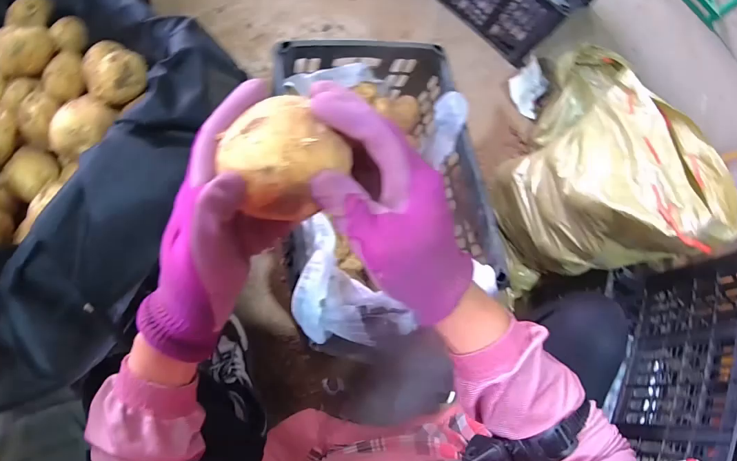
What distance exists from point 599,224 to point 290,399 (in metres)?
0.67

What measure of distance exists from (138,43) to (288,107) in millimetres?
278

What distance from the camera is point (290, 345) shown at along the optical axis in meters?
0.81

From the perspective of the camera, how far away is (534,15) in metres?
1.02

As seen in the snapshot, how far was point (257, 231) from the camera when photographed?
29.0cm

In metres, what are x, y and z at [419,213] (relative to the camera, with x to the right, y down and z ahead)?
(0.030, -0.010, 0.254)

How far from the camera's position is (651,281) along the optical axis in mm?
710

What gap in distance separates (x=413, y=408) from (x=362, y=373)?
0.12m

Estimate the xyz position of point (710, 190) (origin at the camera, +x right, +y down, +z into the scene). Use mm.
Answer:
(568, -80, 537)

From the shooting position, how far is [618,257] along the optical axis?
65.2 cm

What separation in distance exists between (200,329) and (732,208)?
705 mm

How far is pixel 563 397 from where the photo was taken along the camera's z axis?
0.28 meters

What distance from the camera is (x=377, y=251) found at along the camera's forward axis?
25.3 centimetres

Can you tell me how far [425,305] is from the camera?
262mm

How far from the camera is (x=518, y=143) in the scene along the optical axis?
1107 mm

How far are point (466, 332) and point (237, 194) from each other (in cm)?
17.6

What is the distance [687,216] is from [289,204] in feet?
1.75

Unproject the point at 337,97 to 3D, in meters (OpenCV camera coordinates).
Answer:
(-0.019, -0.077, 0.238)
